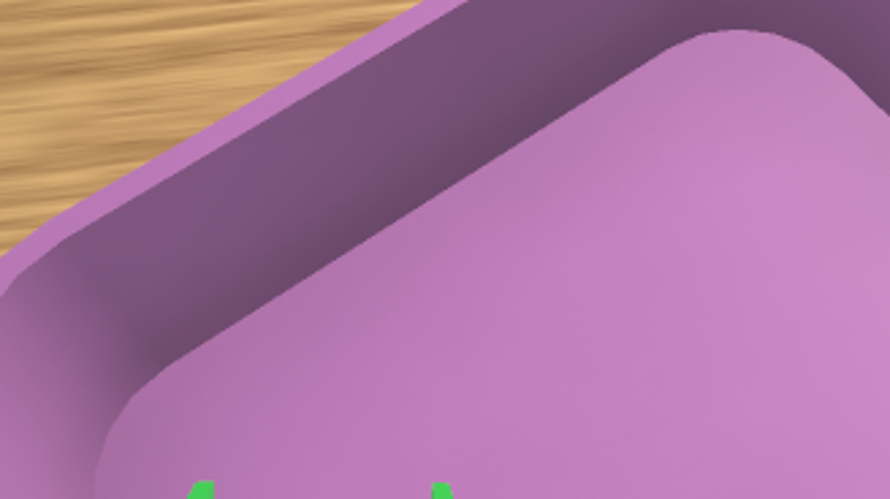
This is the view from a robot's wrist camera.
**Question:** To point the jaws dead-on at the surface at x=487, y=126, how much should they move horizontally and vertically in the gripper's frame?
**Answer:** Move 3.0 cm to the right and 1.6 cm up to align with the surface at x=487, y=126.

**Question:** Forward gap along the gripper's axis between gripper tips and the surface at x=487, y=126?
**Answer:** 9.9 cm along the approach axis.

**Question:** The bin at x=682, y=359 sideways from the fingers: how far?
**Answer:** 7.0 cm to the right or so.

